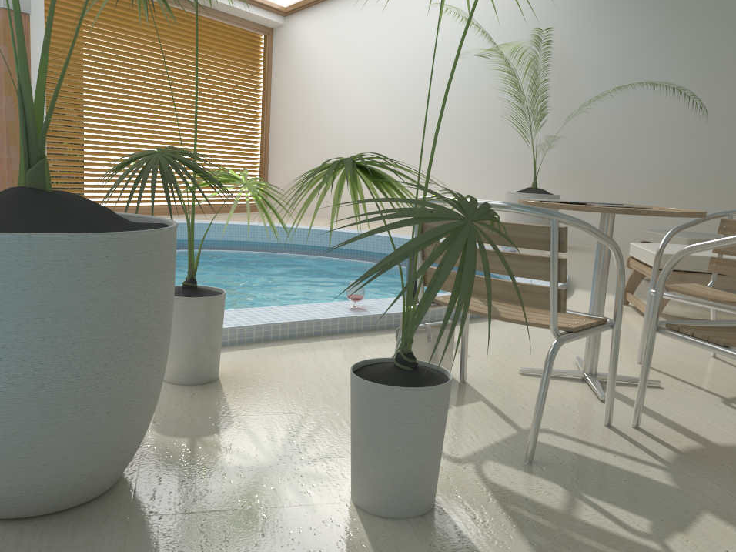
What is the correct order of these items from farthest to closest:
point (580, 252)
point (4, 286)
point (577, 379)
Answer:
point (580, 252), point (577, 379), point (4, 286)

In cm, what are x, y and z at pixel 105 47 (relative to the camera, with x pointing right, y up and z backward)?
(-337, 293, -876)

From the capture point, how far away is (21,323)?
130cm

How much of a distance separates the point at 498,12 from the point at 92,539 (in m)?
9.21

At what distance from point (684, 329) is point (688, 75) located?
723 cm

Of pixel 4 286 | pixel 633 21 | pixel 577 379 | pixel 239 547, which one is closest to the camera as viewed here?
pixel 4 286

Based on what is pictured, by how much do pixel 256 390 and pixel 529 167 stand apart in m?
7.60

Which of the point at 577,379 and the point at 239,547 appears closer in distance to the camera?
the point at 239,547

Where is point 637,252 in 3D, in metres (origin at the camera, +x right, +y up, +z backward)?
(1.72, 0.15, -4.38)

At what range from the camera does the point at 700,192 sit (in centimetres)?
830

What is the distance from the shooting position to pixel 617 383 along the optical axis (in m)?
2.80

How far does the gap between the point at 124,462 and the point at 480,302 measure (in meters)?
1.32

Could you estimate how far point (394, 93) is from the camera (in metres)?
10.2

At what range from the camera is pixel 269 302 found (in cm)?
533

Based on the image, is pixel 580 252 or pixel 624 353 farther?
pixel 580 252

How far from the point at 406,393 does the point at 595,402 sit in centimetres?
128

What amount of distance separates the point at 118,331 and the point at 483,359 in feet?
6.36

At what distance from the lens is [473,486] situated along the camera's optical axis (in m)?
1.78

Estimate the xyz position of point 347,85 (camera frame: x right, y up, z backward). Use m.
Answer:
(-0.32, 2.96, -10.62)

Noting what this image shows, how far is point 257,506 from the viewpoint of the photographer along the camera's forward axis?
1.61m

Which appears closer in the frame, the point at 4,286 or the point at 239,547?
the point at 4,286

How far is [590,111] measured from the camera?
8.85 meters

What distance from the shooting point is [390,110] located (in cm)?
1029
